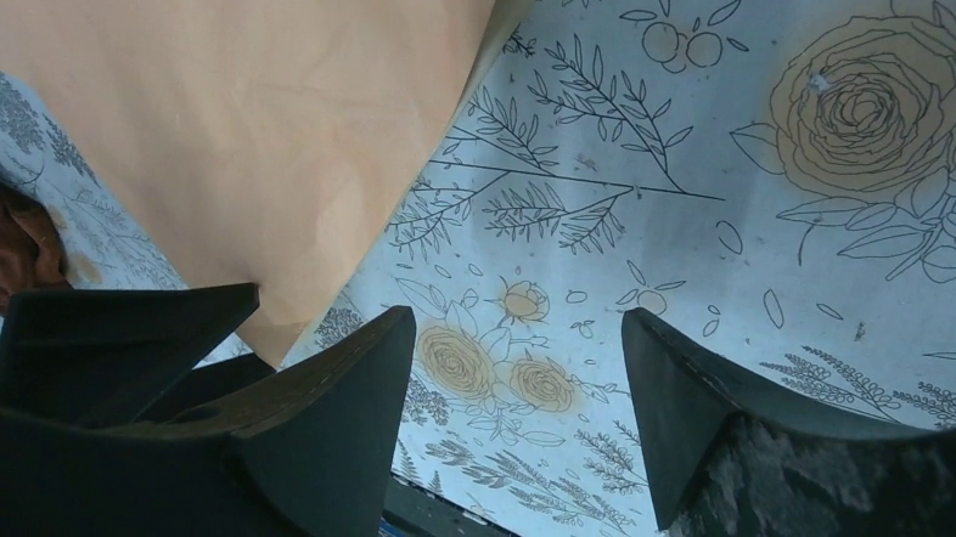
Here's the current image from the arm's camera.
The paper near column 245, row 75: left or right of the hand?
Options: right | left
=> left
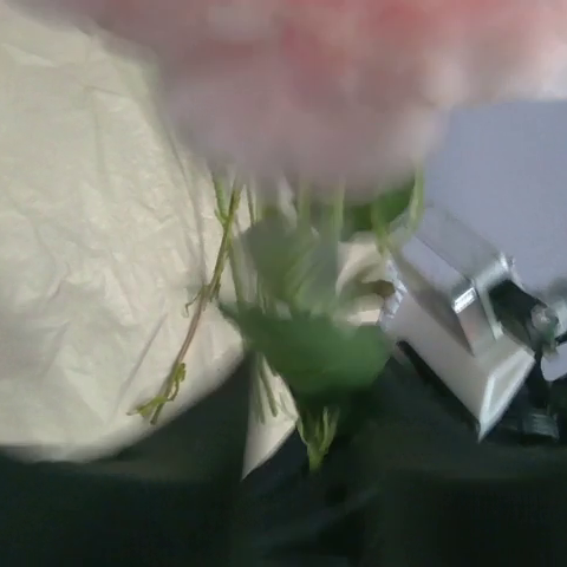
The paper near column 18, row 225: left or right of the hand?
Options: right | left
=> left
